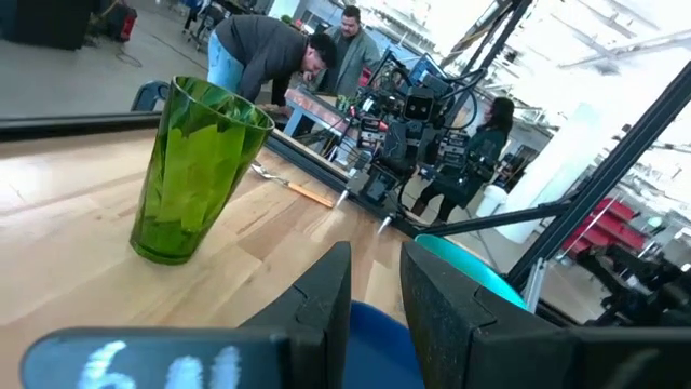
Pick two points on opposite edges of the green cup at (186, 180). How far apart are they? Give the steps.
Real span: about 17.2 cm
Endpoints: (150, 259), (228, 92)
Apparent span = sqrt((228 - 150)^2 + (259 - 92)^2) = 184 px
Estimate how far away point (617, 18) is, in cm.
341.9
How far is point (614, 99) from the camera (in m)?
4.047
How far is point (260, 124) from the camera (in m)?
0.322
